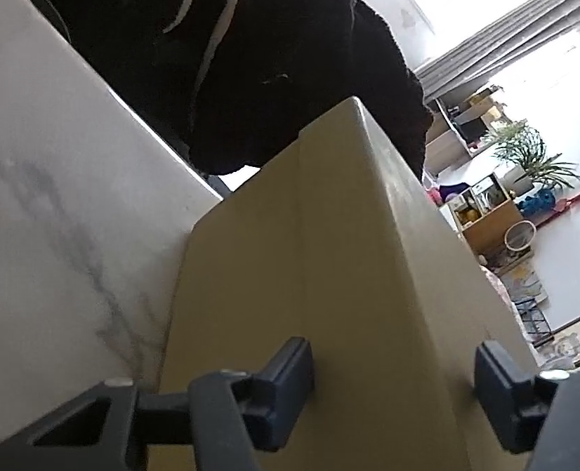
Out of the spot at pixel 525,20 and the spot at pixel 316,21, which one is the farther away? Probably the spot at pixel 525,20.
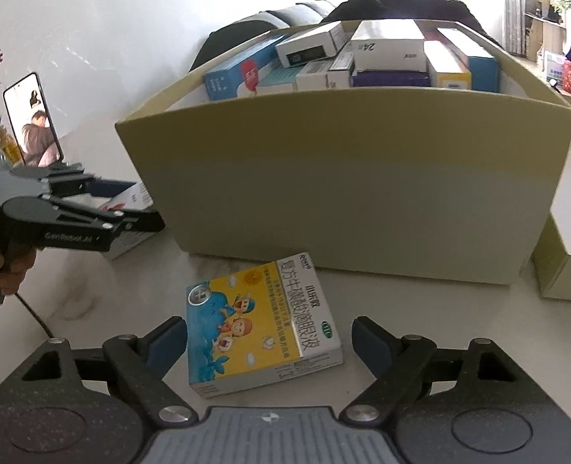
Out of the spot at pixel 284,280 and the spot at pixel 266,38, which one is the farther away? Probably the spot at pixel 266,38.
